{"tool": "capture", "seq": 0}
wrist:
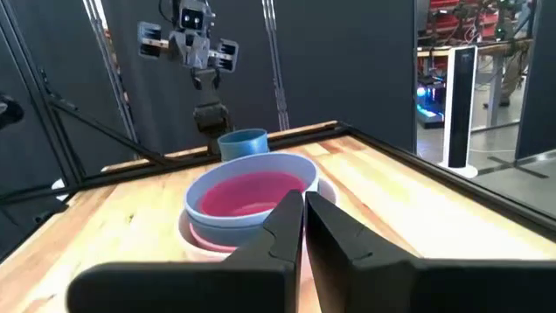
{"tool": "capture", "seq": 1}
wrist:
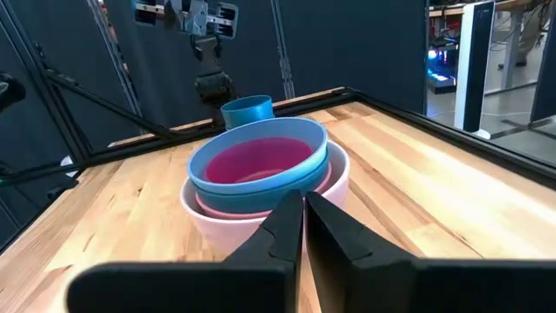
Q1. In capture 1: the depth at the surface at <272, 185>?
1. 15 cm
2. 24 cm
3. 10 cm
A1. 2

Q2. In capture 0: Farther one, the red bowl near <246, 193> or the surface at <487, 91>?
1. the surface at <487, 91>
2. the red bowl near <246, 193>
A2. 1

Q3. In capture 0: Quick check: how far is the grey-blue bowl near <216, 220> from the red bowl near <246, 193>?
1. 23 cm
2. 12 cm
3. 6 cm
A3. 2

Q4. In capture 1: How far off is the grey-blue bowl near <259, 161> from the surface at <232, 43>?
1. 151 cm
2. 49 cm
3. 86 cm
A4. 1

